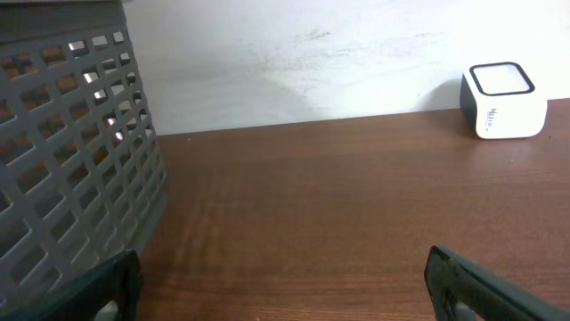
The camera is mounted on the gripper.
[request] Is the grey perforated bin at (84, 174) sitting left or right of the fingertips?
[reply] left
[request] How far forward, along the gripper's axis, is the grey perforated bin at (84, 174) from the tips of the jaws (cm)?
[reply] about 15.4 cm
